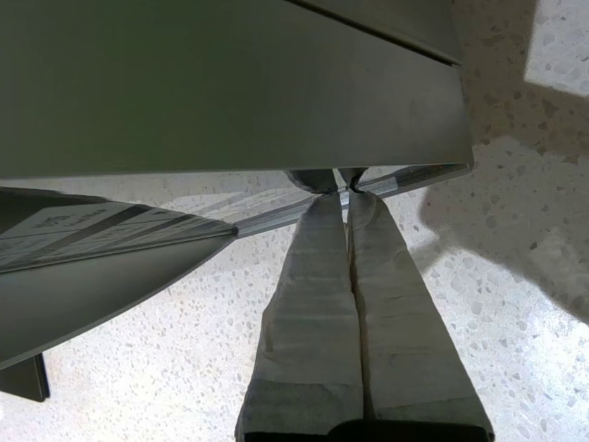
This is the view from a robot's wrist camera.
Of the point at (153, 429) and the point at (101, 275), the one with the larger depth is the point at (153, 429).
Of the point at (121, 301) and the point at (213, 361), the one with the larger depth is the point at (213, 361).
Of the point at (135, 415) and the point at (225, 354), the one with the larger depth is the point at (135, 415).
